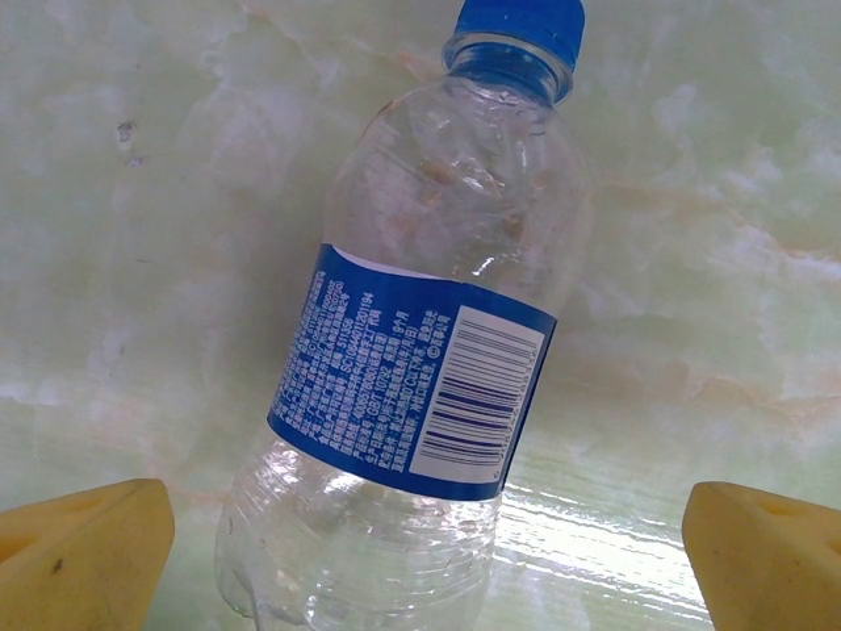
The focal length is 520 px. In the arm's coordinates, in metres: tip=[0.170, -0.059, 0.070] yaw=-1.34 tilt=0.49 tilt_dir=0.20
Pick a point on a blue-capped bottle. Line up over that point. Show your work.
Blue-capped bottle: pixel (421, 342)
Where the gripper would land: (426, 471)
Error right in the image ≈ -0.001 m
Error up in the image ≈ 0.025 m
Image right, in the arm's axes = (cos(yaw), sin(yaw)) = (cos(-1.34), sin(-1.34)) = (0.229, -0.973)
Image up, in the arm's axes = (-sin(yaw), cos(yaw)) = (0.973, 0.229)
Move = error right * image right + error up * image up = -0.001 * (0.229, -0.973) + 0.025 * (0.973, 0.229) = (0.024, 0.007) m
Goal = tip + move = (0.170, -0.059) + (0.024, 0.007) = (0.194, -0.052) m
Length of the move = sqrt(0.024^2 + 0.007^2) = 0.025 m
Already lined up (within 0.02 m)? 0.025 >= 0.02, so no
